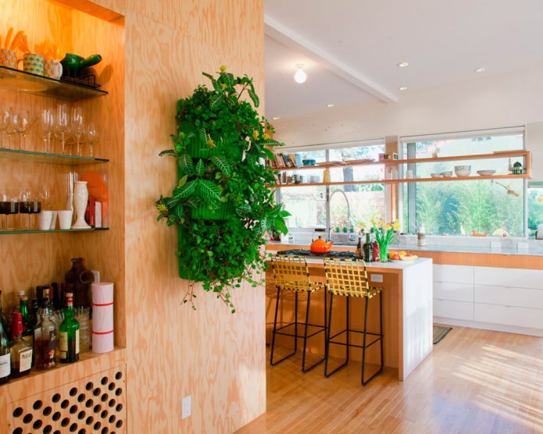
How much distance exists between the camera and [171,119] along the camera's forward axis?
2225mm

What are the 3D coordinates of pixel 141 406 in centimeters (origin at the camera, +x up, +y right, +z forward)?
(-90, -62, 204)

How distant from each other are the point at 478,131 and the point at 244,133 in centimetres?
437

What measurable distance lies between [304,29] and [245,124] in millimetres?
2061

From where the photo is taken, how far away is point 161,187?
2166 mm

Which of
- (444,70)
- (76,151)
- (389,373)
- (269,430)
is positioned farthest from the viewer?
(444,70)

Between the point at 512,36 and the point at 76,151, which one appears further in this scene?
the point at 512,36

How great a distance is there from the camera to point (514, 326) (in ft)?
15.4

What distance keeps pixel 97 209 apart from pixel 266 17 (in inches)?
94.0

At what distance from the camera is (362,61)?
4.69m

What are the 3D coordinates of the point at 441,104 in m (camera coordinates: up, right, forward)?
(1.50, 2.26, 5.75)

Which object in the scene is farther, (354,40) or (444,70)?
(444,70)

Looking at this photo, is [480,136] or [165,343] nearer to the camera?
[165,343]

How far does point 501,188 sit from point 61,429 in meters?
5.47

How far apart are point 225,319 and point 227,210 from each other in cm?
75

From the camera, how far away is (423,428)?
8.65 ft

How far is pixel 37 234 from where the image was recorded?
203 cm

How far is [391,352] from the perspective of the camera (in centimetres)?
367

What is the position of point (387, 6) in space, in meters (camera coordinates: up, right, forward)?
(1.69, 0.93, 3.46)

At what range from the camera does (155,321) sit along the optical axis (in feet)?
7.03

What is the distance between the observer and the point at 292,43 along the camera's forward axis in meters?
4.00

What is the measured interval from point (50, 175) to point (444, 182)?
519 centimetres

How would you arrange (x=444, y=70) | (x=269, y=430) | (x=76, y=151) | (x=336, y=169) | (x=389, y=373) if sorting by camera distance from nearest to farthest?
1. (x=76, y=151)
2. (x=269, y=430)
3. (x=389, y=373)
4. (x=444, y=70)
5. (x=336, y=169)
